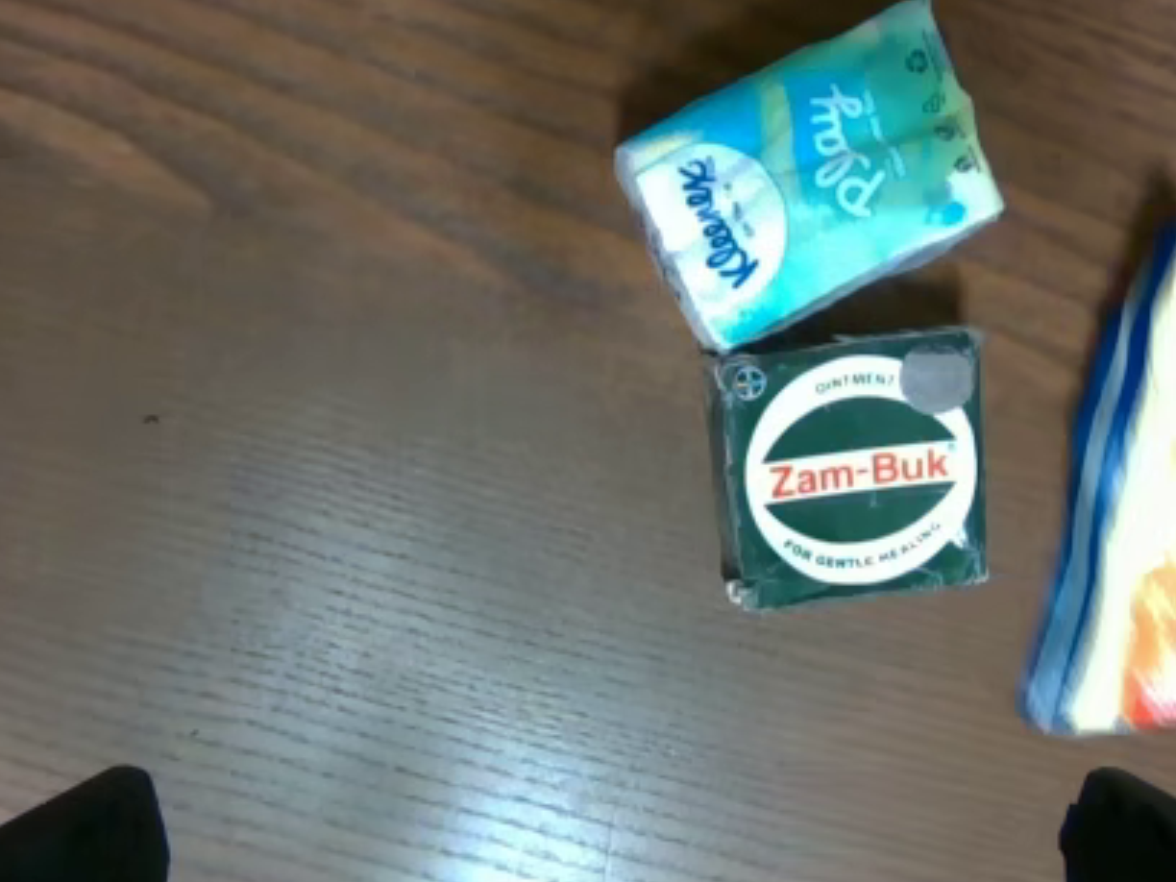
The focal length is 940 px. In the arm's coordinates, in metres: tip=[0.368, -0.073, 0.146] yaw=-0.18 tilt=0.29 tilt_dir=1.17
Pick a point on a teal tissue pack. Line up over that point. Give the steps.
Teal tissue pack: at (808, 180)
Spot straight below the gripper: (566, 521)
Offset right in the picture ≈ 0.051 m
Offset up in the picture ≈ 0.082 m
Picture right, in the arm's axes = (cos(yaw), sin(yaw)) = (cos(-0.18), sin(-0.18)) = (0.984, -0.179)
Picture up, in the arm's axes = (-sin(yaw), cos(yaw)) = (0.179, 0.984)
Move = offset right × picture right + offset up × picture up = 0.051 × (0.984, -0.179) + 0.082 × (0.179, 0.984) = (0.065, 0.072) m
Target = tip + move = (0.368, -0.073) + (0.065, 0.072) = (0.433, -0.001) m
Distance to move = √(0.065² + 0.072²) = 0.097 m
Already lined up (within 0.02 m)? 0.097 ≥ 0.02, so no
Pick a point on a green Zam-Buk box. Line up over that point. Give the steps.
Green Zam-Buk box: at (845, 422)
Spot straight below the gripper: (566, 521)
Offset right in the picture ≈ 0.065 m
Offset up in the picture ≈ 0.029 m
Picture right, in the arm's axes = (cos(yaw), sin(yaw)) = (cos(-0.18), sin(-0.18)) = (0.984, -0.179)
Picture up, in the arm's axes = (-sin(yaw), cos(yaw)) = (0.179, 0.984)
Move = offset right × picture right + offset up × picture up = 0.065 × (0.984, -0.179) + 0.029 × (0.179, 0.984) = (0.069, 0.017) m
Target = tip + move = (0.368, -0.073) + (0.069, 0.017) = (0.437, -0.056) m
Distance to move = √(0.069² + 0.017²) = 0.071 m
Already lined up (within 0.02 m)? 0.071 ≥ 0.02, so no
